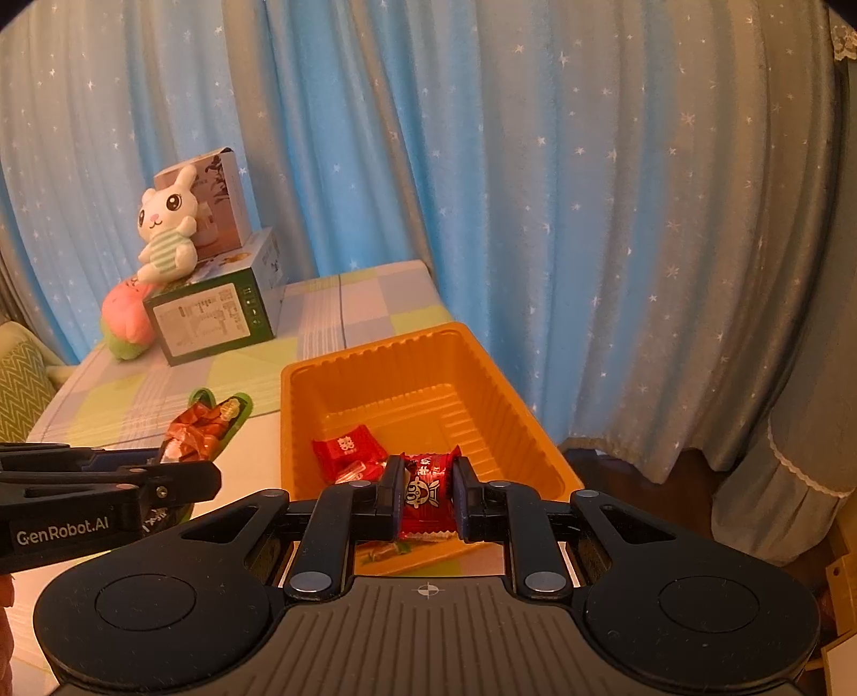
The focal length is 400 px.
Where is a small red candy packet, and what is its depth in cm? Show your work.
Pixel: (428, 492)
Edge pixels: (429, 535), (431, 453)
Size in the image = √((431 - 429)² + (535 - 453)²) = 82 px
True size ≈ 2.7 cm
Depth = focal length × true size / size in the image = 400 × 2.7 / 82 = 13.2 cm
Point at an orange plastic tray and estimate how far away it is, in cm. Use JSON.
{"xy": [503, 396], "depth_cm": 36.2}
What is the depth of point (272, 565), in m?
0.071
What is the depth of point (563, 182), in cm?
73.4
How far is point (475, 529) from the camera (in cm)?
9.3
